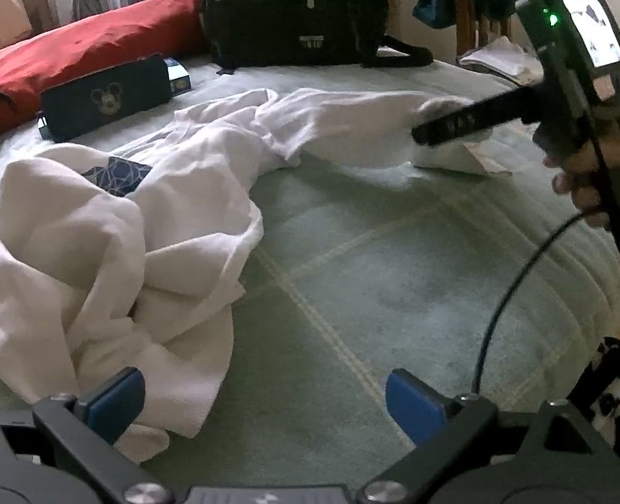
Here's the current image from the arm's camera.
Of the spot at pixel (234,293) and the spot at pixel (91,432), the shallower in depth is the spot at pixel (91,432).
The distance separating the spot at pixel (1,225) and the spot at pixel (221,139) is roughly 0.164 meters.
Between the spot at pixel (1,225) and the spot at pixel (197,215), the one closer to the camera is the spot at pixel (1,225).
